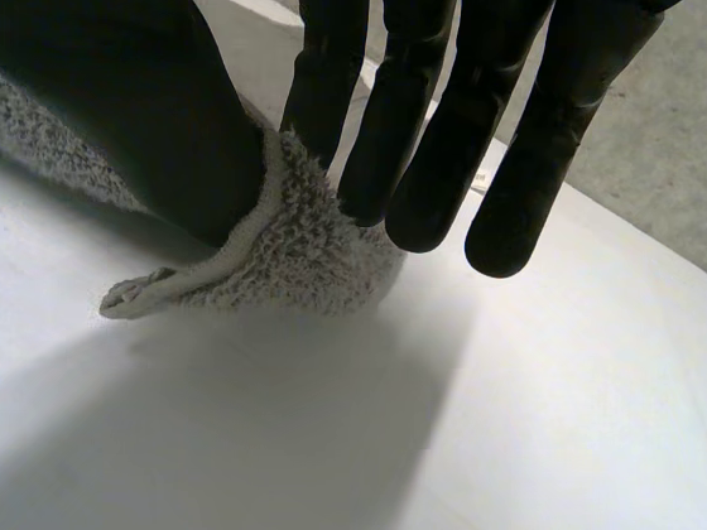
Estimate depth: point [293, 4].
0.653 m
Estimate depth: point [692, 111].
0.535 m
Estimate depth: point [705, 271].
0.586 m
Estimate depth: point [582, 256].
0.447 m
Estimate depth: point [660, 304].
0.440 m
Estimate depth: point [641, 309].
0.409 m
